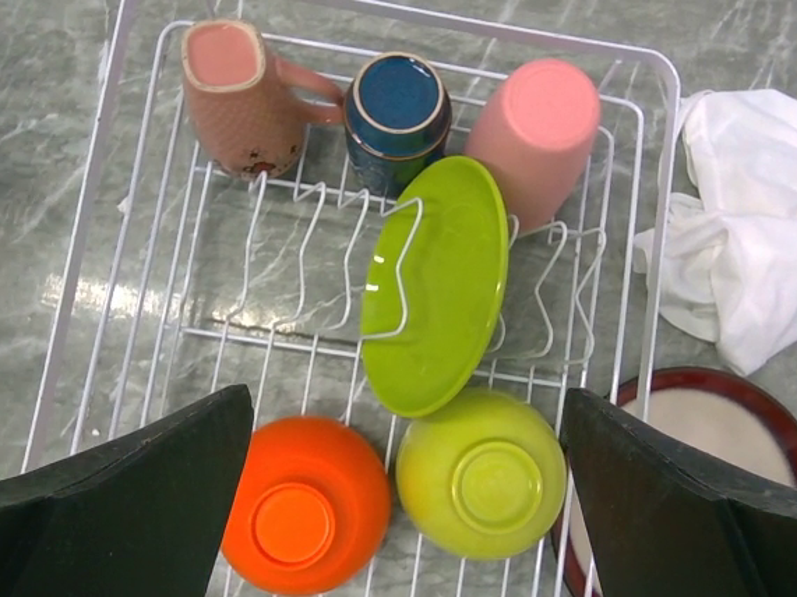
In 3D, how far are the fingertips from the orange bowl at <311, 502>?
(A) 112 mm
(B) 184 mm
(B) 184 mm
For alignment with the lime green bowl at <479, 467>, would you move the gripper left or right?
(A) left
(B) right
(B) right
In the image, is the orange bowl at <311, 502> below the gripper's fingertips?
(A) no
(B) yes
(B) yes
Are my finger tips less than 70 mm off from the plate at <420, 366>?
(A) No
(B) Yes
(A) No
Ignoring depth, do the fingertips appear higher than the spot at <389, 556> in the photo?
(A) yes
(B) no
(A) yes
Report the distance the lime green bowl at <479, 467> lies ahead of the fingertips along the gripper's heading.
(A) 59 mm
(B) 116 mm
(A) 59 mm
